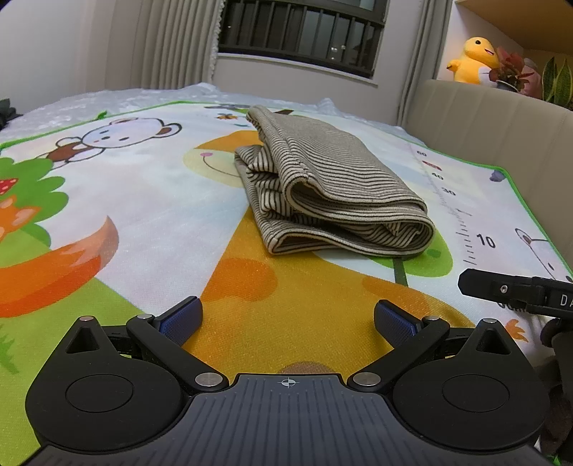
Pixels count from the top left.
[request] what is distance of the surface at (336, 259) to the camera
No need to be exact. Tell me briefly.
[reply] Looking through the camera, the surface at (336, 259) is about 8in away.
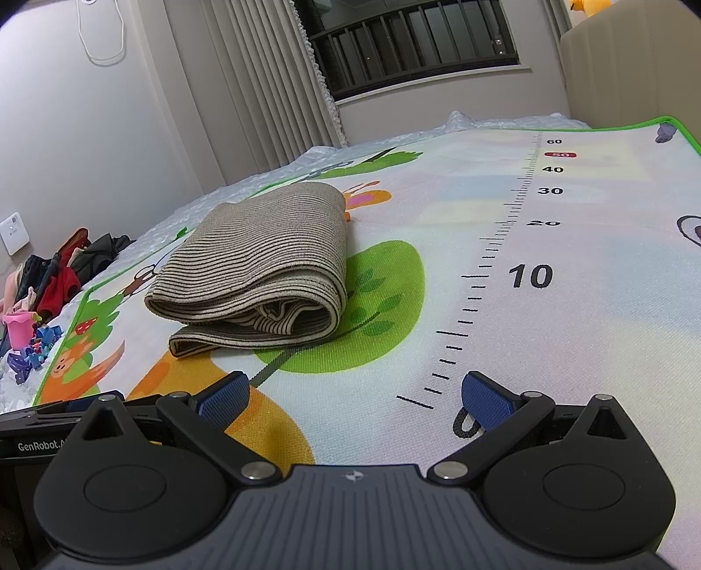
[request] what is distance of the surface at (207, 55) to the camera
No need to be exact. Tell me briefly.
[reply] Looking through the camera, the surface at (207, 55) is about 66in away.
